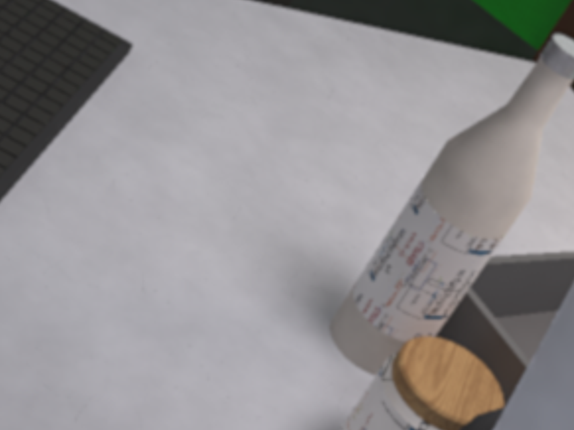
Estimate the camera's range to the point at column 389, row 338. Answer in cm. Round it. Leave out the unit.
99
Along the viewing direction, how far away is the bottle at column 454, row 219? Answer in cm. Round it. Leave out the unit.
93
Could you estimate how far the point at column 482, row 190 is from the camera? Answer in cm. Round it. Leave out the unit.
92
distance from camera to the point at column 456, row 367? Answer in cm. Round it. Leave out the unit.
88
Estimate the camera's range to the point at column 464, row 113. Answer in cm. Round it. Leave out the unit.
147
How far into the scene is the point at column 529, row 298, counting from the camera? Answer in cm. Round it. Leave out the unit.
116
